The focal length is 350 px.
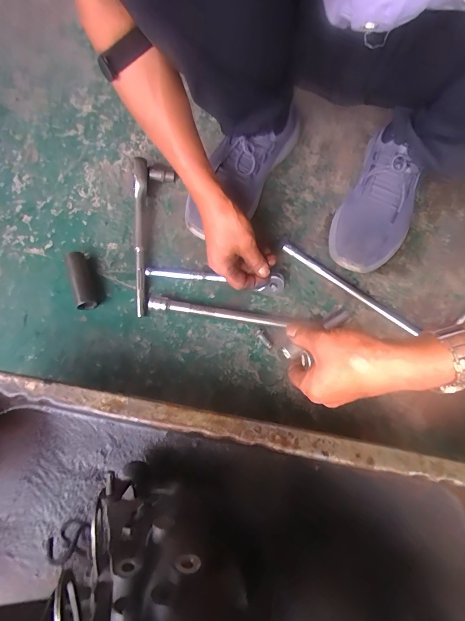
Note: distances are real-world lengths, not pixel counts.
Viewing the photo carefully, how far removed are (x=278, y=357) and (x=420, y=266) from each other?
25.6 cm

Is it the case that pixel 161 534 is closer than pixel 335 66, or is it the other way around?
pixel 161 534

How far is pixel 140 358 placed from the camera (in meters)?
0.469

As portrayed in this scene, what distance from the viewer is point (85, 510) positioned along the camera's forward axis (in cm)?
40.2

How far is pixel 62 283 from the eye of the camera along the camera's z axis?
49.5 cm

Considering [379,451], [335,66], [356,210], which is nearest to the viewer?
[379,451]

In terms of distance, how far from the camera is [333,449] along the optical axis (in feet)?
1.107

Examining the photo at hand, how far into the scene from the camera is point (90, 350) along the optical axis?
47.1 cm

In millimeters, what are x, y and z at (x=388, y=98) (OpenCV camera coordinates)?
(184, -250, 410)

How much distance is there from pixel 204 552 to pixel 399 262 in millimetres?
450

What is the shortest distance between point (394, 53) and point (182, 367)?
412 mm

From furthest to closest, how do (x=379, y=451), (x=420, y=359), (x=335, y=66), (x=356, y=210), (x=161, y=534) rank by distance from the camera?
(x=356, y=210), (x=335, y=66), (x=379, y=451), (x=161, y=534), (x=420, y=359)

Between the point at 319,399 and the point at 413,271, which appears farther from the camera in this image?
the point at 413,271

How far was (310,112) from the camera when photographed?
1.925 ft

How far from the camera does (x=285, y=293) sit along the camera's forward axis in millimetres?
503

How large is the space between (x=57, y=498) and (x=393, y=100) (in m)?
0.614

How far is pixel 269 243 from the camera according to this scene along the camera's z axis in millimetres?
531

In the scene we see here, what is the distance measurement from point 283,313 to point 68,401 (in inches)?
11.46

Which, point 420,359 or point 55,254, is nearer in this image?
point 420,359

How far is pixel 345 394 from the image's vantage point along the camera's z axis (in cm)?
30.5

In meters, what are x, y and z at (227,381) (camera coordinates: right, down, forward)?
(-0.006, 0.094, 0.462)

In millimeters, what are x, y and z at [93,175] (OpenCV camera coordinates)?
(-223, -215, 555)

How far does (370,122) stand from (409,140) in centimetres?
19.0
